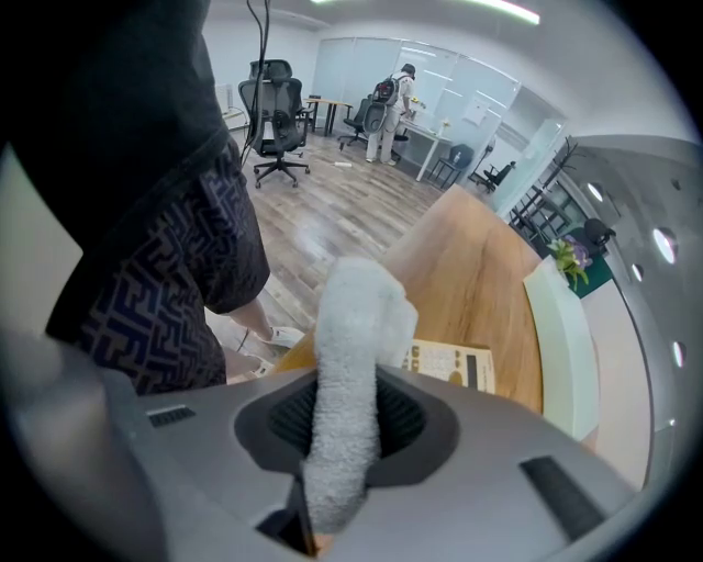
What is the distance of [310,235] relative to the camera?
126.8 centimetres

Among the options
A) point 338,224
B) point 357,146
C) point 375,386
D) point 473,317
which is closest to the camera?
point 375,386

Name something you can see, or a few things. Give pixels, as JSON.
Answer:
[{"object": "cloth", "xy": [345, 394]}]

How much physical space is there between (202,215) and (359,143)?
12.575 feet

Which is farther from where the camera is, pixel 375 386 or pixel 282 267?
pixel 282 267

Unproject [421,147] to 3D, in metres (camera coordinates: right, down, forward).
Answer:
(1.249, -2.410, 2.417)

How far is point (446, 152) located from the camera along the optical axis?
224.9 cm

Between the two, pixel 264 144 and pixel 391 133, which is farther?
pixel 391 133

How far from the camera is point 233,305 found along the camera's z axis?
11.32 inches

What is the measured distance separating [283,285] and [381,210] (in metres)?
1.25

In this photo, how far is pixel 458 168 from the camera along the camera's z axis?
2.30 m

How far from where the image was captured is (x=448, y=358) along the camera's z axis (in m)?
0.14

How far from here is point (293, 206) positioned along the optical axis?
1.41 meters

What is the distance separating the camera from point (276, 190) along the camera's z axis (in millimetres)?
1493

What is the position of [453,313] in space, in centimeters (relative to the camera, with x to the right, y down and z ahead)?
(12.8, 4.3, 19.1)

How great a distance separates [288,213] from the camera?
135.1 cm

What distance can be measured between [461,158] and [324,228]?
9.288 feet

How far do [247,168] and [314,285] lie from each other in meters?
1.89
